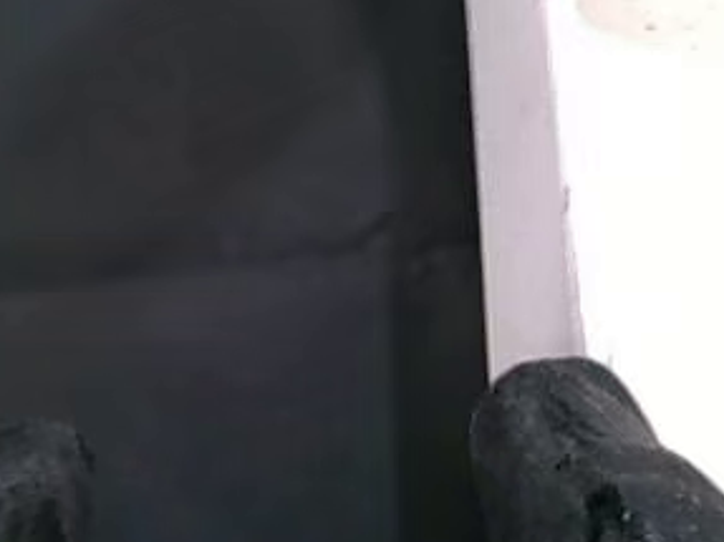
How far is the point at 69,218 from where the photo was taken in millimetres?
196

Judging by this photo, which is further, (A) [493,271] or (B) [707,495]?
(A) [493,271]

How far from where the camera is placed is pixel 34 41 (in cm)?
20.0

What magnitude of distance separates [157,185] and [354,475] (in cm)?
6.8

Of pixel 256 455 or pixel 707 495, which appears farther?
pixel 256 455

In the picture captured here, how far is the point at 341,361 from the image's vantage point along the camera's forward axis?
190 mm

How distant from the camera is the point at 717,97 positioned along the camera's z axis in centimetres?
22.5

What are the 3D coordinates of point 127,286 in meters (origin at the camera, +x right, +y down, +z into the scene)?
(-0.045, 0.003, 0.192)

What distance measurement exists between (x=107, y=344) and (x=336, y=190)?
5.5cm

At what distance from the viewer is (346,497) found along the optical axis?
0.178 meters

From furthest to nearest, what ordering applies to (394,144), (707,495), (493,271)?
(394,144) → (493,271) → (707,495)

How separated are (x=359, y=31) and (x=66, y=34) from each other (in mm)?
60

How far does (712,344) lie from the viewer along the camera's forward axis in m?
0.205

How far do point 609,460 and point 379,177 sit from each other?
13.2 centimetres

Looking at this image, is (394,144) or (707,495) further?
(394,144)

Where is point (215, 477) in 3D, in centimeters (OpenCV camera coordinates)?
(-2.6, 3.7, 18.0)

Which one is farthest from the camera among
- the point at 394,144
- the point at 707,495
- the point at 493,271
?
the point at 394,144

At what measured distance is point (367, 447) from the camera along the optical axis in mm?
183

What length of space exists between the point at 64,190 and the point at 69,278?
1.8 cm

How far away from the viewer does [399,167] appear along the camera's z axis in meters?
0.207

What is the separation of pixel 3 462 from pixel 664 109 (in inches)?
6.83

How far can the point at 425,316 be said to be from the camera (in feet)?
0.634

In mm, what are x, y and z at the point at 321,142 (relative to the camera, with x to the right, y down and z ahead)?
(-9, -26, 209)
